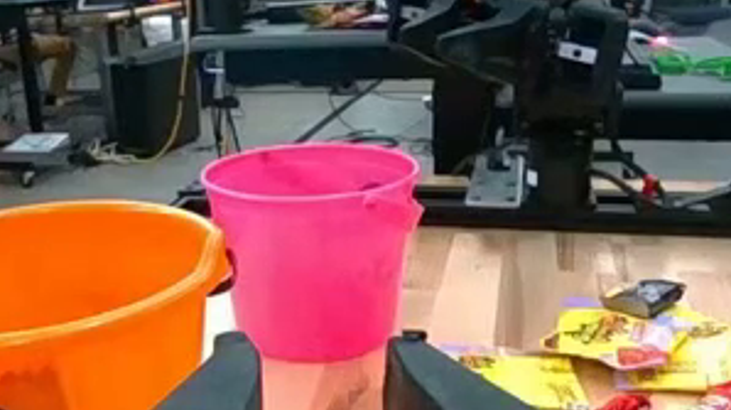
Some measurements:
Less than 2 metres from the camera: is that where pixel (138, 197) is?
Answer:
No.
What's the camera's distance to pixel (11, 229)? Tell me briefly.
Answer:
Around 0.387 metres.
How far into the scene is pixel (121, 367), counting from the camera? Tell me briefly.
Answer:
Somewhere near 0.278 metres.
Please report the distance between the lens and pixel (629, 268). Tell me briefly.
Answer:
Around 0.658 metres.
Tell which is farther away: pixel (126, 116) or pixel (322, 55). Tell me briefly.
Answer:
Farther: pixel (126, 116)
